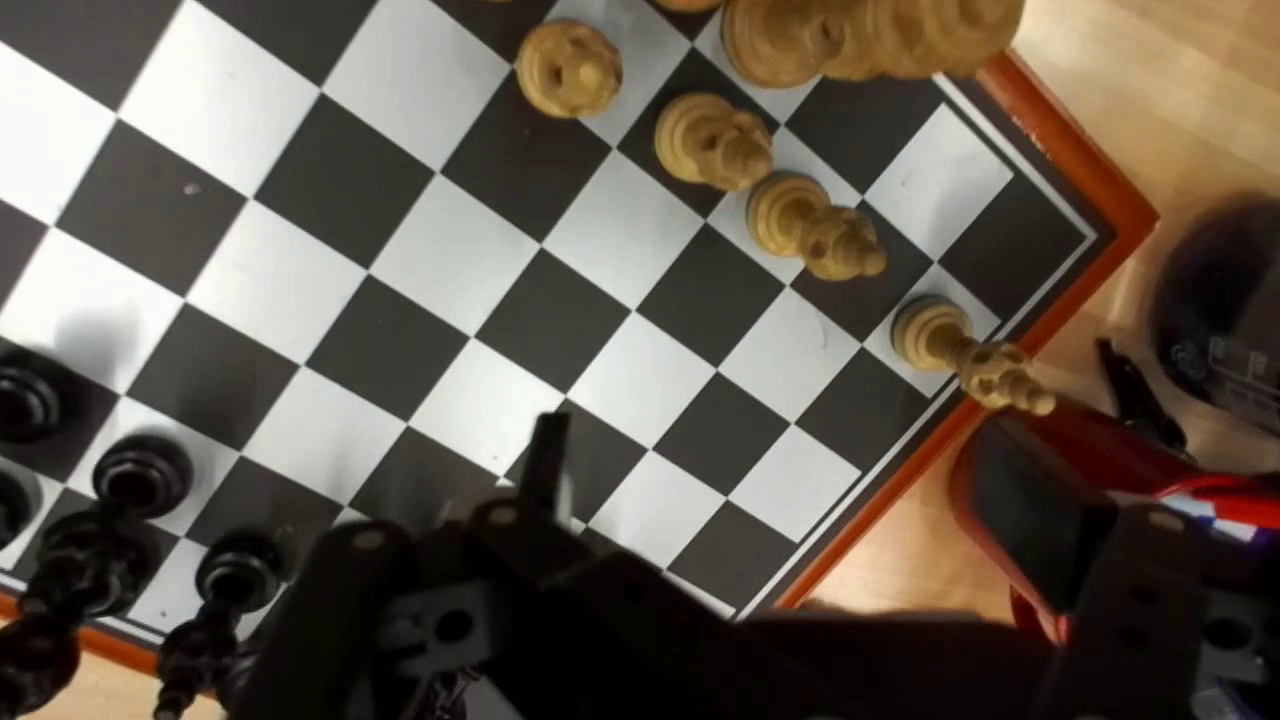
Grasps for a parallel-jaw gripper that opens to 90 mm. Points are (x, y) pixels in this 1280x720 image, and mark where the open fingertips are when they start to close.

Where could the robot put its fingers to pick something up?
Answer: [[778, 292], [850, 166]]

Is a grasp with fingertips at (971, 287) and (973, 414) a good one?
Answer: Yes

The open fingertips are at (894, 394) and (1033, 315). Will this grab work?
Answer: Yes

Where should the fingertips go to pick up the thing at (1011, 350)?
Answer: [[907, 371], [1023, 332]]

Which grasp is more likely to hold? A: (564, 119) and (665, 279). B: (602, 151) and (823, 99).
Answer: B

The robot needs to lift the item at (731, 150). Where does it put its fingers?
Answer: [[688, 215], [743, 67]]

